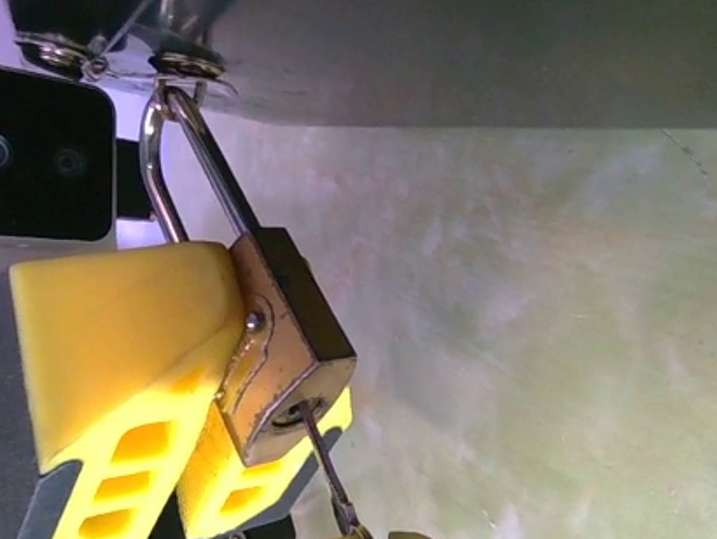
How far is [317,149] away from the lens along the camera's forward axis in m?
0.287

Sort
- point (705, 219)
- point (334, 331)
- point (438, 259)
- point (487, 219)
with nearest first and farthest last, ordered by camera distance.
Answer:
point (334, 331), point (705, 219), point (487, 219), point (438, 259)

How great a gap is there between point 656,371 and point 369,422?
0.133m

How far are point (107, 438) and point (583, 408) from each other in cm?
9.7

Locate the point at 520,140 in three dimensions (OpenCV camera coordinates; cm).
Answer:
(3.9, -3.1, 16.5)

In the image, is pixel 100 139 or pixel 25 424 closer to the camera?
pixel 25 424

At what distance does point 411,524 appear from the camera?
218mm

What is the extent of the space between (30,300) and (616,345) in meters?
0.109

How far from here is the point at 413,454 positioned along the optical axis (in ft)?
0.708

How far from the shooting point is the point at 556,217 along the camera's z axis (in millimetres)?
153

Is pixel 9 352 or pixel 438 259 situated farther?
pixel 438 259

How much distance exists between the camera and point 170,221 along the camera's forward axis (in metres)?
0.134

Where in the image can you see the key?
(338, 492)

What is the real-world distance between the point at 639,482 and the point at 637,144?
0.217 feet

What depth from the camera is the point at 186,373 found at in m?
0.100

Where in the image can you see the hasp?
[132,53]

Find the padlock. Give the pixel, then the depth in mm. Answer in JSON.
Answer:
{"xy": [291, 352], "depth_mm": 96}

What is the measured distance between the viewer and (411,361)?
216 mm

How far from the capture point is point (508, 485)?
6.70 inches

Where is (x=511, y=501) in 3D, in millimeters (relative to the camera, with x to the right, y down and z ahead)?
(39, 59, 170)
